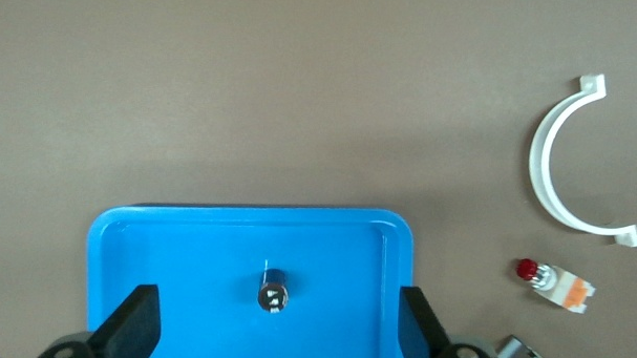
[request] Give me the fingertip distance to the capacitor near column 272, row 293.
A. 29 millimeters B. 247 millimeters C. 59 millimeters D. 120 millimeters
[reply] B.
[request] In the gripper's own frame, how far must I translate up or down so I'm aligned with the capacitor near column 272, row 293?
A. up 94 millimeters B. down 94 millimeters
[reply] B.
